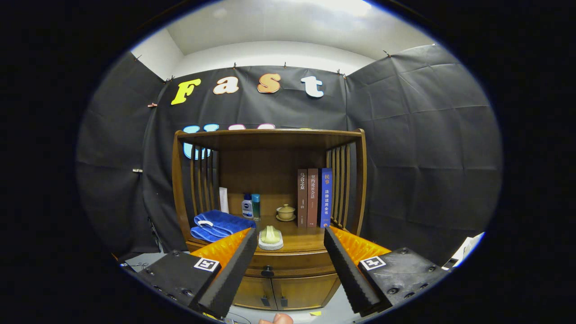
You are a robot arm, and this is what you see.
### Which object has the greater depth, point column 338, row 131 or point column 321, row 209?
point column 321, row 209

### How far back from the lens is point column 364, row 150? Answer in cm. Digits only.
38.2

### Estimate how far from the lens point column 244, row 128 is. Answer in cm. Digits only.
105.4

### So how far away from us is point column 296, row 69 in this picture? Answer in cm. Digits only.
118.6

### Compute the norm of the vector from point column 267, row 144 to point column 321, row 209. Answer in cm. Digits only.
34.7

